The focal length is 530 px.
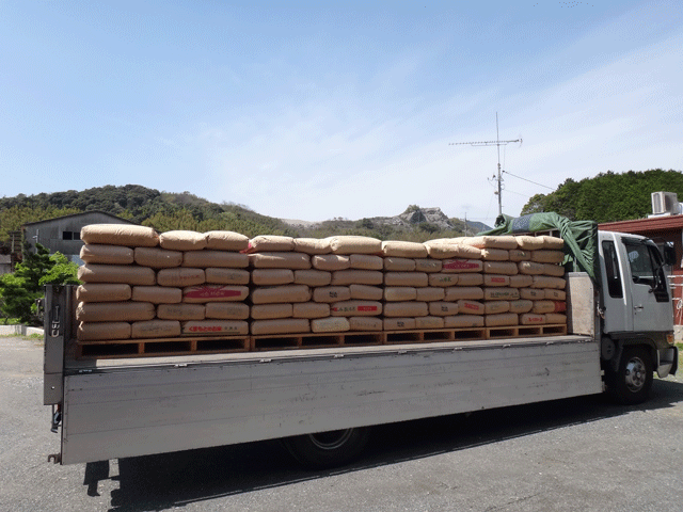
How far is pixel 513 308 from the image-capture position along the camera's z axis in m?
6.57

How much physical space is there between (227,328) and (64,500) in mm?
1888

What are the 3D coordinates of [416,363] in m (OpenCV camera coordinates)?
(0.75, 1.07, 5.30)

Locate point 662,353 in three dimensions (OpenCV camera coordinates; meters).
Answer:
(4.72, 1.44, 7.82)

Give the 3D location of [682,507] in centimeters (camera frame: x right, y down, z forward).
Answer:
(268, 197, 417)

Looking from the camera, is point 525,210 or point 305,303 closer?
point 305,303

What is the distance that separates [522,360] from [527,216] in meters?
2.57

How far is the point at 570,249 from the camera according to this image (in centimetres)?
718

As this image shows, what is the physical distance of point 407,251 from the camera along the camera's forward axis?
19.2ft

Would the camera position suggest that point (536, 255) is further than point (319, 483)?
Yes

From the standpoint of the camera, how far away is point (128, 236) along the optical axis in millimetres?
4555

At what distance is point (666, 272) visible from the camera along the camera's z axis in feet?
26.1

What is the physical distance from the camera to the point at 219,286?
4.88 meters

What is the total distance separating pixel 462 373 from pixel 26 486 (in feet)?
13.8

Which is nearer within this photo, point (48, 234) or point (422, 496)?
point (422, 496)

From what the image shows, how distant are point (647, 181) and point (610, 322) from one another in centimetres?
3179

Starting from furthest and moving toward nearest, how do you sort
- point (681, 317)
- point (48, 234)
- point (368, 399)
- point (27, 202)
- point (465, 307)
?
point (27, 202), point (48, 234), point (681, 317), point (465, 307), point (368, 399)

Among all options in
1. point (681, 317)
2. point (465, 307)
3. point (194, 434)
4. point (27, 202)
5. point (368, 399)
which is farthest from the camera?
point (27, 202)

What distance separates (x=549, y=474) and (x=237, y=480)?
285 centimetres

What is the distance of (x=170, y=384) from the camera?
13.6ft

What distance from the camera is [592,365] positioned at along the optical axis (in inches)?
267

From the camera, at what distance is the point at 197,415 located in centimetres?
424

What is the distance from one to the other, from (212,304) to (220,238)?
2.00 feet
